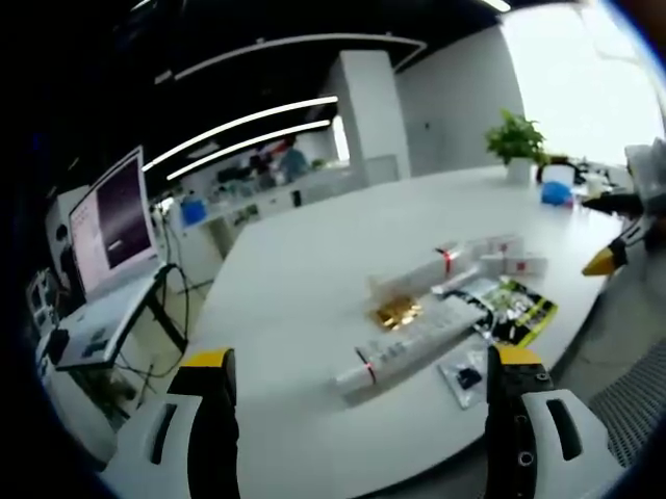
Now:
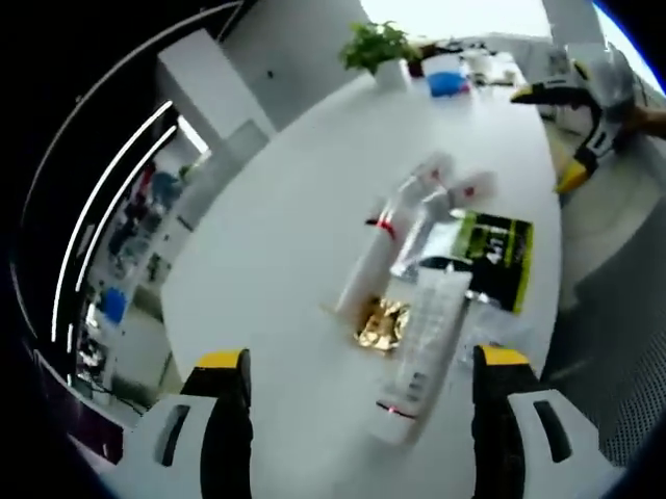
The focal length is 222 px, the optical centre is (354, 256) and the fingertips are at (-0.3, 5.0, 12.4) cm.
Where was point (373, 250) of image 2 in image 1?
[428, 266]
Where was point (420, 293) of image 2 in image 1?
[441, 307]
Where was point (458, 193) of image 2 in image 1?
[511, 264]
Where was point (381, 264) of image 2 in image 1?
[427, 281]
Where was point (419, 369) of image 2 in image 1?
[404, 342]
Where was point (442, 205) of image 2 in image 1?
[495, 267]
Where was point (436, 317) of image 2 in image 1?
[443, 323]
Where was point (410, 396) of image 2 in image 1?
[383, 356]
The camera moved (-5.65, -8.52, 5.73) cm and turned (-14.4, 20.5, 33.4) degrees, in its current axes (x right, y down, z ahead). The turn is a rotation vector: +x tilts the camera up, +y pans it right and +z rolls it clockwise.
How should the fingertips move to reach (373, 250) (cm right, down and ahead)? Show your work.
In image 1: (428, 266)
Lens distortion: small
With the camera's turn undone = (428, 266) rotated by (14.4, -20.5, -33.4) degrees = (328, 193)
Shift in y = 193 − 250 = -57 px
Pixels from centre = 193 − 256 = -63 px
Depth = (focal length × move down − pixels from centre × move ahead) ÷ shift = (222 × (-8.52) − (-63) × 5.73) ÷ (-57) = (-1891.44 − (-360.99)) ÷ (-57) = -1530.45 ÷ (-57) = 26.9 cm
Right of the camera = (x − centre x) × depth ÷ focal length = (373 − 354) × 26.9 ÷ 222 = 2.3 cm
Down from the camera = (y − centre y) × depth ÷ focal length = (250 − 256) × 26.9 ÷ 222 = -0.7 cm
From the fingertips = (right, down, depth) − fingertips = (2.3, -0.7, 26.9) − (-0.3, 5.0, 12.4) = (2.6, -5.7, 14.5) cm
Between the fingers? no
